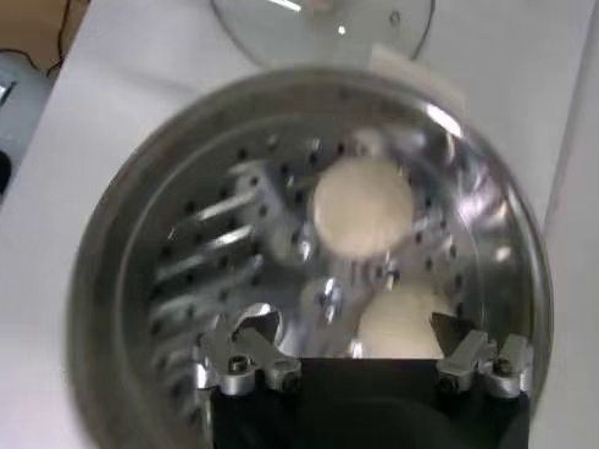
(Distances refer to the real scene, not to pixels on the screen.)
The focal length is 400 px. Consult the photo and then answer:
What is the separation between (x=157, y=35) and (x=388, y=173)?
323mm

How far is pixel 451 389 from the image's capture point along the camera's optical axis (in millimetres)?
141

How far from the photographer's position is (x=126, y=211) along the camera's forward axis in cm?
24.1

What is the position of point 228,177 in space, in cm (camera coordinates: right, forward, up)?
(-5.1, 30.0, 3.4)

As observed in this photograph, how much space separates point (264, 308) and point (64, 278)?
0.242 metres

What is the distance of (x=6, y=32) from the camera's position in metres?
1.062

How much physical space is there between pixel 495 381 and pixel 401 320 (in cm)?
12.9

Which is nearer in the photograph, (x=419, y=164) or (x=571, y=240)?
(x=419, y=164)

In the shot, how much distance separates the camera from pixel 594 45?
52.5cm

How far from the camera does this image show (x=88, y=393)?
0.216 m

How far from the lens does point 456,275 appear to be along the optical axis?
318mm

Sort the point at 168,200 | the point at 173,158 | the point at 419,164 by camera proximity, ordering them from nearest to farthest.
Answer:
the point at 173,158
the point at 168,200
the point at 419,164

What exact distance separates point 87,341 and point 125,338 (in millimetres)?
53

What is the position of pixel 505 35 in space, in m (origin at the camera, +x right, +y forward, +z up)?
(0.278, 0.511, 0.254)

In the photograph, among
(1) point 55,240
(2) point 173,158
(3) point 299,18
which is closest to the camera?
(2) point 173,158

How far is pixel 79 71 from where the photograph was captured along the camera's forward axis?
43.5cm

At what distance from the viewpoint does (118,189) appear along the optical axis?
0.222 m

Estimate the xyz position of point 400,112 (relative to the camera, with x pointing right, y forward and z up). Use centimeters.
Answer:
(7.1, 27.2, 7.7)

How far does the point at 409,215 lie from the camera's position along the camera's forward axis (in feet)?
0.917

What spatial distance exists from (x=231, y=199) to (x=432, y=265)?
0.166 m

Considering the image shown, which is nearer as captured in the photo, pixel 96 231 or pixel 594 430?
pixel 96 231

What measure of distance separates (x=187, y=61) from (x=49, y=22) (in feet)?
2.885

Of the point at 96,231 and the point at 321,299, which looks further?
the point at 321,299
